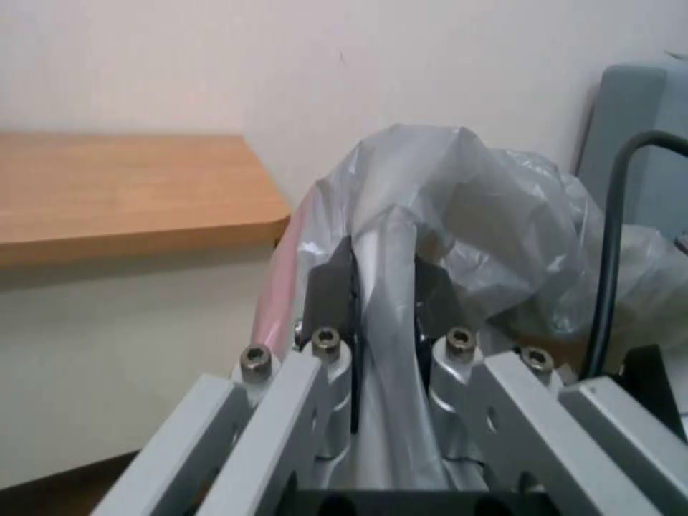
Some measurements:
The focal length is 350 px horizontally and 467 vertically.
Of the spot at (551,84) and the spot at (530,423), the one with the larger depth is the spot at (551,84).
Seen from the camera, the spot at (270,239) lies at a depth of 281 mm.
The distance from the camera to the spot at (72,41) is 450 mm.
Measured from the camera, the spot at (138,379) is 284 mm away.
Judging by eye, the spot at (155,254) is 260 mm from the camera.
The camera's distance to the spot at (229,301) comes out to 295 mm.
